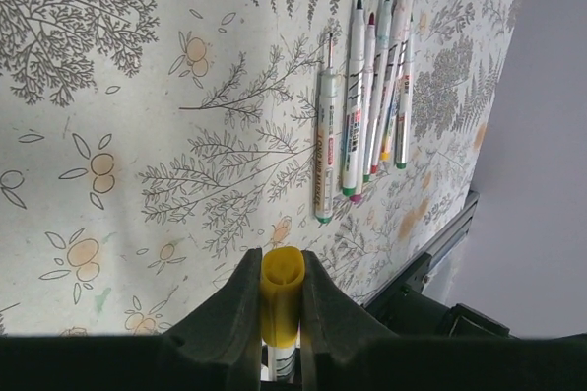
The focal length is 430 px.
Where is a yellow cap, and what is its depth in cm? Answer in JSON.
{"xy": [283, 261], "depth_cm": 12.0}
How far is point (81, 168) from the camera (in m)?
0.155
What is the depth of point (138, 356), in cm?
3.3
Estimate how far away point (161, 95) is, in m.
0.171
